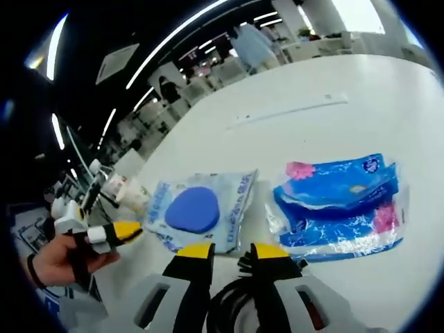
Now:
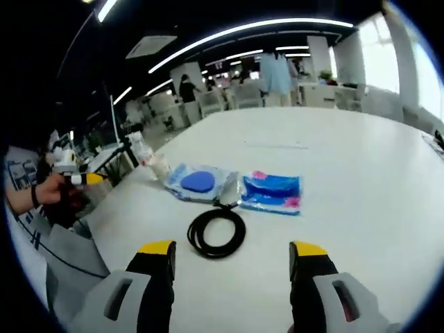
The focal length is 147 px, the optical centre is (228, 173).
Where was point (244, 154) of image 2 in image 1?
[254, 136]
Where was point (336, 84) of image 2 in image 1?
[318, 38]
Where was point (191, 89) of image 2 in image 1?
[173, 88]
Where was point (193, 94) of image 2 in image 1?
[177, 92]
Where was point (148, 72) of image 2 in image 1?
[126, 88]
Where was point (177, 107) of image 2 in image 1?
[166, 111]
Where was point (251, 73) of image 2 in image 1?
[230, 51]
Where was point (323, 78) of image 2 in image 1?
[304, 35]
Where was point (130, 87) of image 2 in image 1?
[114, 109]
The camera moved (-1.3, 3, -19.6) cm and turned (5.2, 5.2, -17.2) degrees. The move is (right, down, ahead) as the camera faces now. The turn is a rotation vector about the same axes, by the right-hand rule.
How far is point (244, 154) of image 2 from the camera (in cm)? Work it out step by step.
Match in image 1: (254, 136)
Lens distortion: small
Corrected for the turn = (254, 136) rotated by (-5.2, -5.2, 17.2) degrees = (248, 157)
Shift in x = 248 − 244 = 4 px, too small to triangulate
Depth ≈ 47.5 cm
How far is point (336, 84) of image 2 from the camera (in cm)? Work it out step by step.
Match in image 1: (318, 38)
Lens distortion: too large to triangulate
Depth ≈ 206.6 cm
